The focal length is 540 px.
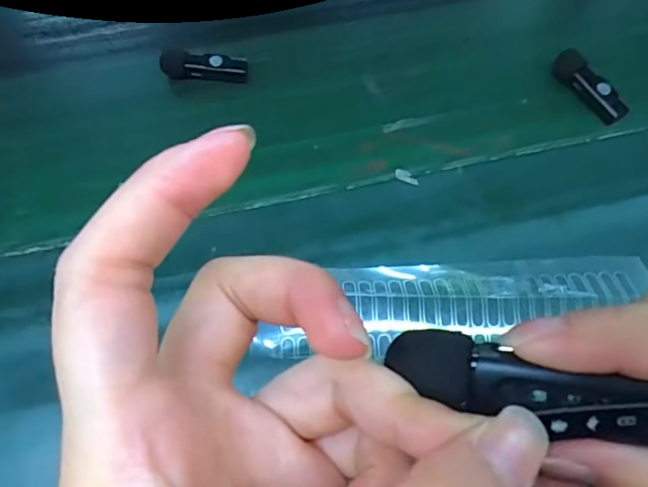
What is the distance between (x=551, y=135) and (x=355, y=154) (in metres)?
0.14

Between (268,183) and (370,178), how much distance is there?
69 mm

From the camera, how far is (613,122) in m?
0.38

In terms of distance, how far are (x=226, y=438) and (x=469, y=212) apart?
0.27 m

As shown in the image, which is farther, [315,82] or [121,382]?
[315,82]

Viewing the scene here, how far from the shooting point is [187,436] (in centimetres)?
9.0

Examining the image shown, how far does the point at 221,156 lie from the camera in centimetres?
9.9

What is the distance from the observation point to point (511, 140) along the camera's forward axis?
0.38m

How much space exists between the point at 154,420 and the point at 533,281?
273 mm

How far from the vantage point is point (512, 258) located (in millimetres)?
327

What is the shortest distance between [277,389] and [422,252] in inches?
8.77

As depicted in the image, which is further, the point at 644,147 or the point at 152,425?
the point at 644,147

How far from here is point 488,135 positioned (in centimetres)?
37.6

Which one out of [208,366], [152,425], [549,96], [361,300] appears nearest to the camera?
[152,425]

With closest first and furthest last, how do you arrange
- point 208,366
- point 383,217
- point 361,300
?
point 208,366, point 361,300, point 383,217

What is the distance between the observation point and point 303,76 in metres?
0.41

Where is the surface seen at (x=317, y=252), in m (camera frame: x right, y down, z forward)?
(-0.004, 0.005, 0.332)

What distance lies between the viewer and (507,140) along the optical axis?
1.235 feet

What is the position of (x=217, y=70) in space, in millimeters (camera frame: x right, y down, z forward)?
(-79, -128, 397)

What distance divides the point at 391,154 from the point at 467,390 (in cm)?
28.2

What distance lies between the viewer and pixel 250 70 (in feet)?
1.35

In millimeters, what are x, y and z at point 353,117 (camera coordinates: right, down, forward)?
(22, -92, 392)

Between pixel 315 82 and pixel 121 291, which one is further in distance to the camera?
pixel 315 82
